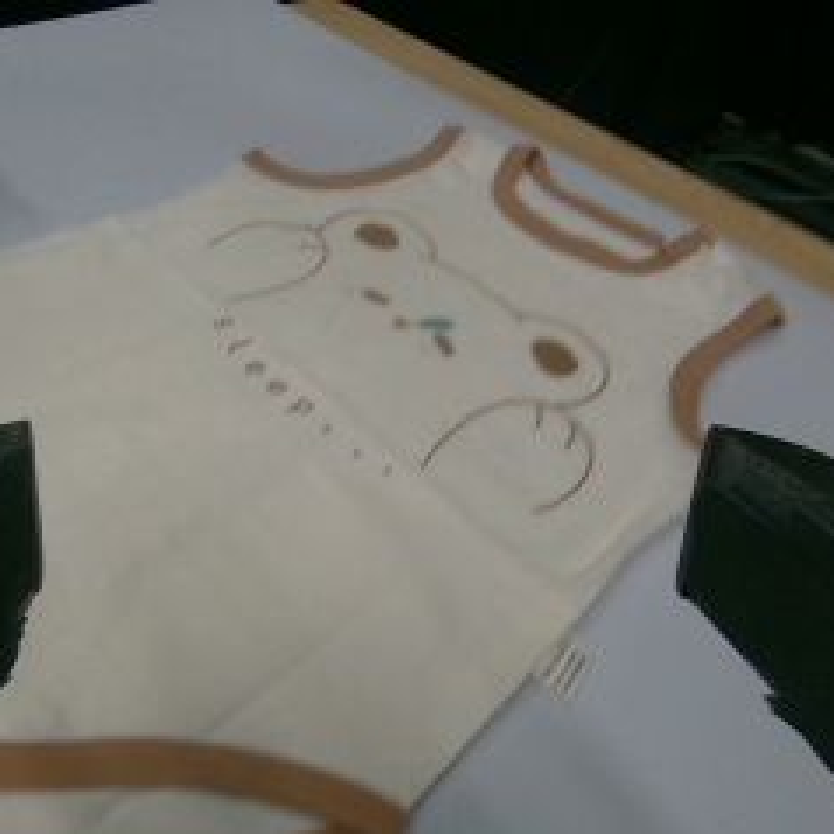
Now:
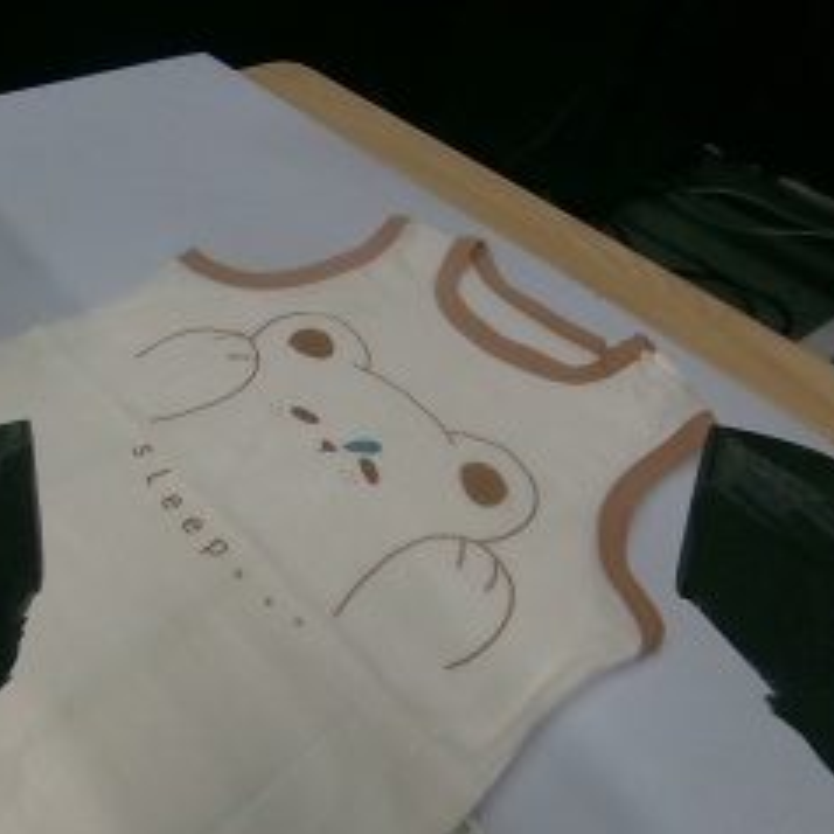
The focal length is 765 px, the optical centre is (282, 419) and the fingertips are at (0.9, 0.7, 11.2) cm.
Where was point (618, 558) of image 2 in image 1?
[691, 422]
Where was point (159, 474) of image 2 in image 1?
[240, 344]
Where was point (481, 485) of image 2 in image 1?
[553, 358]
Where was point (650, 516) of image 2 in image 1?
[719, 386]
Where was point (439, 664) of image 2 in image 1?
[528, 507]
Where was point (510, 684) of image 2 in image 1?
[598, 523]
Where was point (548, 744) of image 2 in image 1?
[637, 573]
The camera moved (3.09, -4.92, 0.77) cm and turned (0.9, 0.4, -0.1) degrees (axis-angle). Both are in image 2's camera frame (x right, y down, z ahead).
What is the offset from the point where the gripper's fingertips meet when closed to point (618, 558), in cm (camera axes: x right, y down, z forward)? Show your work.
Same point in image 1: (691, 422)
Lens distortion: small
With the camera's turn undone = (691, 422) rotated by (-0.9, -0.4, 0.1) degrees = (684, 435)
Disparity in y = 435 - 558 = -123 px
Pixels from centre = 435 - 419 = 16 px
Depth = (focal length * move down - pixels from centre * move ahead) / disparity = (765 * (-4.92) - 16 * 0.77) / (-123) = (-3763.8 - 12.32) / (-123) = -3776.12 / (-123) = 30.7 cm
Right of the camera = (x - centre x) * depth / focal length = (618 - 282) * 30.7 / 765 = 13.5 cm
Down from the camera = (y - centre y) * depth / focal length = (558 - 419) * 30.7 / 765 = 5.6 cm
Offset = (right, down, depth) - fingertips = (13.5, 5.6, 30.7) - (0.9, 0.7, 11.2) = (12.6, 4.9, 19.5) cm
Would closing now pinch that exact spot? no
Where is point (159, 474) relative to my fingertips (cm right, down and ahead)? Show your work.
Same point in image 1: (240, 344)
Lens distortion: small
With the camera's turn undone = (240, 344) rotated by (-0.9, -0.4, 0.1) degrees = (235, 356)
Disparity in y = 356 - 474 = -118 px
Pixels from centre = 356 - 419 = -63 px
Depth = (focal length * move down - pixels from centre * move ahead) / disparity = (765 * (-4.92) - (-63) * 0.77) / (-118) = (-3763.8 - (-48.51)) / (-118) = -3715.29 / (-118) = 31.5 cm
Right of the camera = (x - centre x) * depth / focal length = (159 - 282) * 31.5 / 765 = -5.1 cm
Down from the camera = (y - centre y) * depth / focal length = (474 - 419) * 31.5 / 765 = 2.3 cm
Offset = (right, down, depth) - fingertips = (-5.1, 2.3, 31.5) - (0.9, 0.7, 11.2) = (-6.0, 1.6, 20.3) cm
Would closing now pinch that exact spot? no
